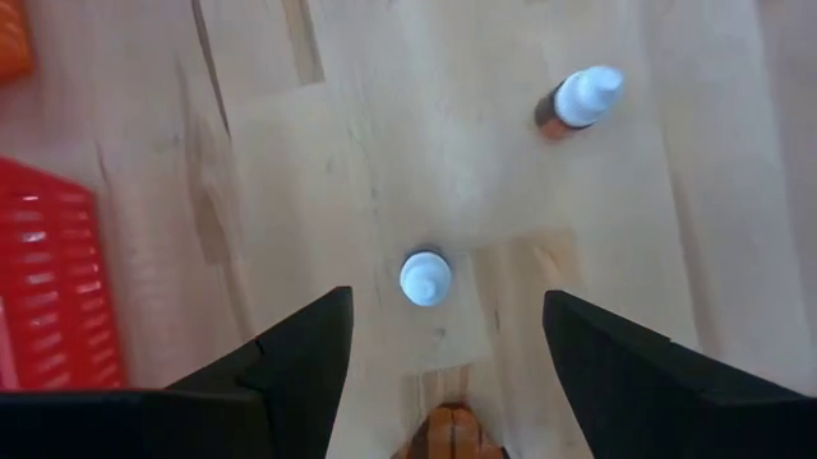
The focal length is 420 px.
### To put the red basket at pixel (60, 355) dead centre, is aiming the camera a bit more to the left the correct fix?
Yes

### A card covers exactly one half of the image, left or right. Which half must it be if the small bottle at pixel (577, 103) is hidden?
Right

